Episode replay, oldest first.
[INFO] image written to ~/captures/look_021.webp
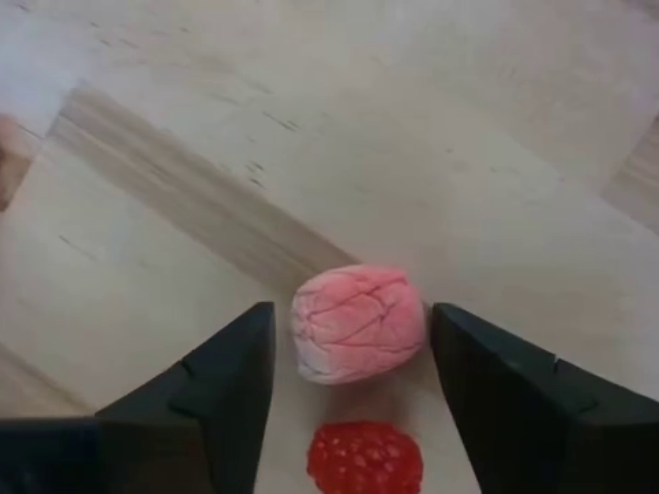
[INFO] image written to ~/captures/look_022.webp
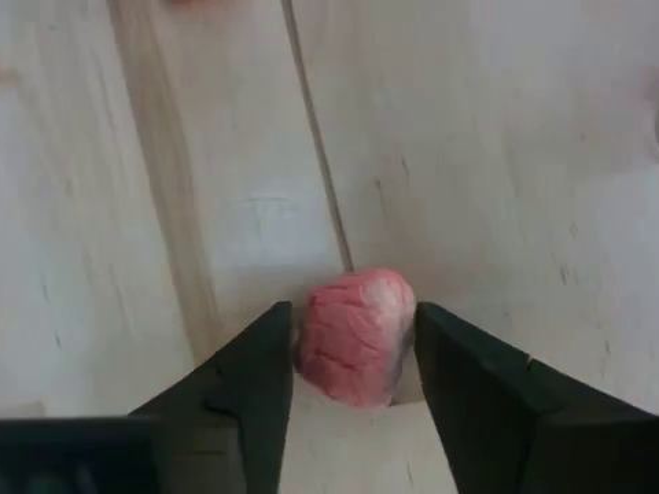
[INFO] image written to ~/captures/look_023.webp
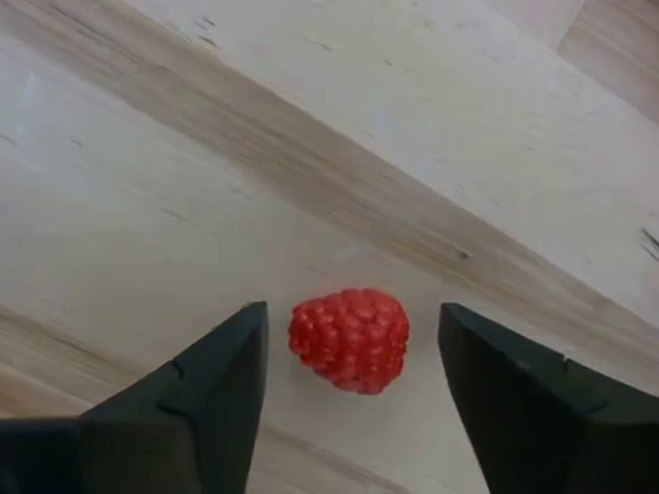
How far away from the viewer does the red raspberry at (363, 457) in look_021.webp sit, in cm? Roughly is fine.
Roughly 10 cm from the viewpoint.
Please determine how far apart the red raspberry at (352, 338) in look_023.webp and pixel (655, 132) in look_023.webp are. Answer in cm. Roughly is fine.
That's roughly 9 cm.
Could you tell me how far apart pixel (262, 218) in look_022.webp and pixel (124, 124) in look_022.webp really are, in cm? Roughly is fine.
roughly 4 cm
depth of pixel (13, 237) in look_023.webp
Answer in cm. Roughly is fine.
Its depth is about 10 cm.
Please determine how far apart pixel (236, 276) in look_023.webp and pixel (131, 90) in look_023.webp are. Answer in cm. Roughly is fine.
Looks like 5 cm.
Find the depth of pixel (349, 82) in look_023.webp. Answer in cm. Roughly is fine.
The camera is 10 cm from pixel (349, 82) in look_023.webp.
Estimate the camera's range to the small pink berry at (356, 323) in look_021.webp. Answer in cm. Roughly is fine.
Close to 10 cm.
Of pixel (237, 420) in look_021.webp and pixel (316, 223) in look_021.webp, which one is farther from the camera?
Pixel (316, 223) in look_021.webp is further away.
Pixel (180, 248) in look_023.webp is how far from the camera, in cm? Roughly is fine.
Close to 11 cm.
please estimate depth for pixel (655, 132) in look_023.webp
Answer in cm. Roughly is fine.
That's 11 cm.
